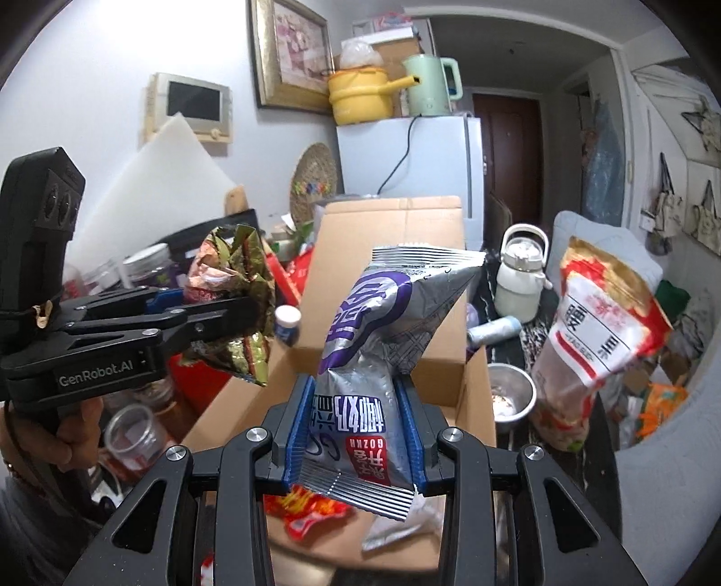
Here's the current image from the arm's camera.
* **the spot at x=384, y=149 camera distance:** 84.4 cm.
* **the spot at x=390, y=105 depth (from camera):** 78.4 cm.
* **the spot at x=494, y=127 ↔ the spot at x=532, y=138 distance:** 53.3 cm.
* **range to the spot at x=494, y=127:** 267.0 cm.
* **the spot at x=503, y=373 z distance from camera:** 34.1 cm.
